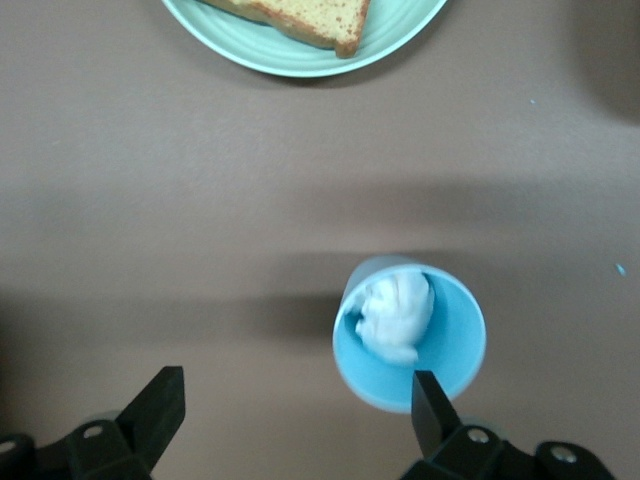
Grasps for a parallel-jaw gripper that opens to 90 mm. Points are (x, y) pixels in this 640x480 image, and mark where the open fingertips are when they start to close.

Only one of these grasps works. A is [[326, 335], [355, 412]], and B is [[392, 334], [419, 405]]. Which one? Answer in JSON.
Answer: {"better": "B", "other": "finger_hits_object"}

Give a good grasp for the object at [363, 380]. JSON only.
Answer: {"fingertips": [[410, 395], [450, 260]]}

